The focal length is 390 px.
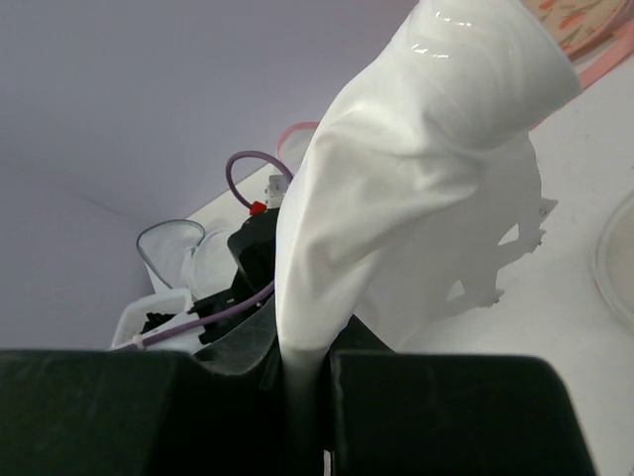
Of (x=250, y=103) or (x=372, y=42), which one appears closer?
(x=372, y=42)

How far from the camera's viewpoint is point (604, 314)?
1.196 ft

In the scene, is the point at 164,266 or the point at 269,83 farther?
the point at 164,266

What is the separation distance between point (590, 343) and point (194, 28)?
68.1cm

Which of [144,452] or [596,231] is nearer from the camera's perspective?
[144,452]

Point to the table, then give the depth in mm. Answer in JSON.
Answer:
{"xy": [570, 327], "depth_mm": 378}

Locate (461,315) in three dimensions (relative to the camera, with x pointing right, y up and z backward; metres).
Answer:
(0.159, -0.093, -0.454)

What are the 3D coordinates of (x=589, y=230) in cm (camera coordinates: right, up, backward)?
(27.6, 0.6, -40.2)

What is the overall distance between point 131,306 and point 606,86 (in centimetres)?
87.5

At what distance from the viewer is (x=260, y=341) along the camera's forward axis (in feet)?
0.28

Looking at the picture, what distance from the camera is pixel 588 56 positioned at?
1.585ft

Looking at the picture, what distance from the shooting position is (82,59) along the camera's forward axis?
2.133 ft

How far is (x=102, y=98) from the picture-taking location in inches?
28.24

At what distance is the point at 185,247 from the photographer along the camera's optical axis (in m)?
0.84

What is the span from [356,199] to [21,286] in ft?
3.13

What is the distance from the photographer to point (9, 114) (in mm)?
737

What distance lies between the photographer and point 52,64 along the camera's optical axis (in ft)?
2.15

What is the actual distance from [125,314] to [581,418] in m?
0.80
